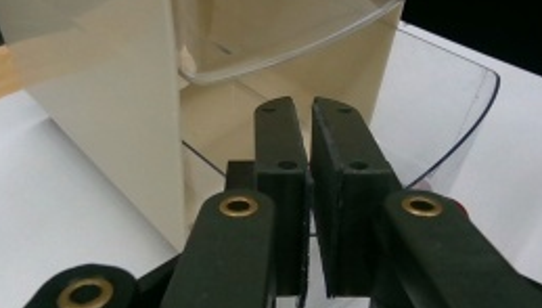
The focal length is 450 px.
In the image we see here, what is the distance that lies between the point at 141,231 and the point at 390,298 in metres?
0.157

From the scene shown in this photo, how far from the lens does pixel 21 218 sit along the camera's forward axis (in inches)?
8.45

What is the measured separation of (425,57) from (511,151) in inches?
4.41

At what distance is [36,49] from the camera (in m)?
0.198

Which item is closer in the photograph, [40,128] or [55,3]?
[55,3]

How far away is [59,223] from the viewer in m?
0.215

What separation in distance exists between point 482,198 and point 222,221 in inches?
8.28

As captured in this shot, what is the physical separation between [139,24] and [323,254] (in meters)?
0.077

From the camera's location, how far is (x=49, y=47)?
0.606 feet

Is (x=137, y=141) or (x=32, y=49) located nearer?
(x=137, y=141)

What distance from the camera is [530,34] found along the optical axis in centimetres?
54.2

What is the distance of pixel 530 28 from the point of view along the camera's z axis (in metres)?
0.541

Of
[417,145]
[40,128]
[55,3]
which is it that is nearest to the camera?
[55,3]

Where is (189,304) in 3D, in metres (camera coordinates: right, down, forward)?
(-0.010, 0.019, 0.056)

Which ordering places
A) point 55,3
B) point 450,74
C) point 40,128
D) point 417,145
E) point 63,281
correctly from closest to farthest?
point 63,281 < point 55,3 < point 450,74 < point 417,145 < point 40,128

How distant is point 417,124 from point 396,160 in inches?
1.11

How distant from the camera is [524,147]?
0.278 meters

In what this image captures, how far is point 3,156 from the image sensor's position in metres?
0.245

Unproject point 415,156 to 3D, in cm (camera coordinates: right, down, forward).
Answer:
(7.8, 0.1, 24.6)

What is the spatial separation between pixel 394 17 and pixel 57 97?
6.22 inches

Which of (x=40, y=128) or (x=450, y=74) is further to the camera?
(x=40, y=128)

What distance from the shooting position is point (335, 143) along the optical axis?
9.5cm

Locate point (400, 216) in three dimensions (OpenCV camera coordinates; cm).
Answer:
(2.1, 1.0, 7.5)
